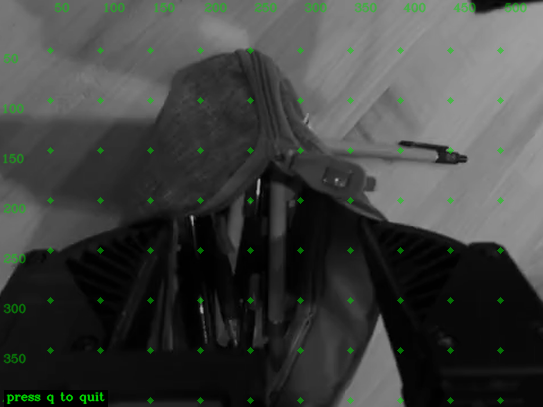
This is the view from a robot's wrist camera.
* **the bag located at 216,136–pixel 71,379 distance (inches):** 5
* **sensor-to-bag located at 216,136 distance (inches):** 8
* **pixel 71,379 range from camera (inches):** 4
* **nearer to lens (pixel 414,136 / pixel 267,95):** pixel 267,95
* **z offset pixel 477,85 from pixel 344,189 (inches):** 6
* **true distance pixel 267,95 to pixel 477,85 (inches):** 8
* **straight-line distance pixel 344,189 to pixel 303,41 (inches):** 5
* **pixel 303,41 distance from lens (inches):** 11
